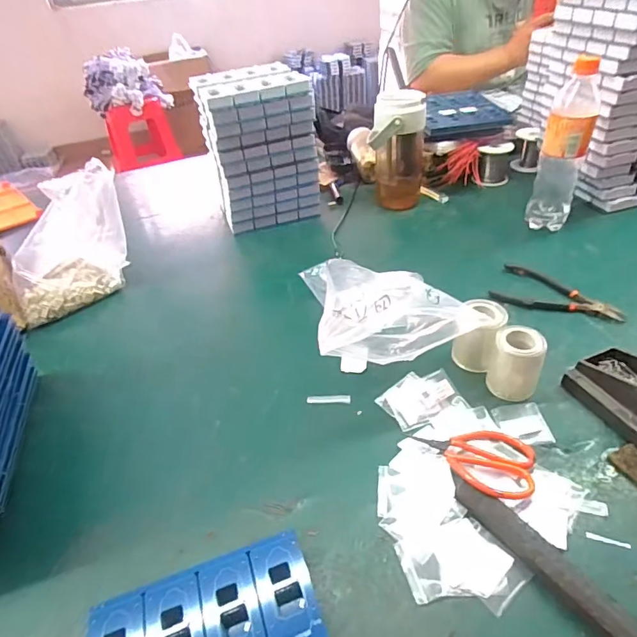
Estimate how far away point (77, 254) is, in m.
0.618
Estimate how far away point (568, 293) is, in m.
0.600
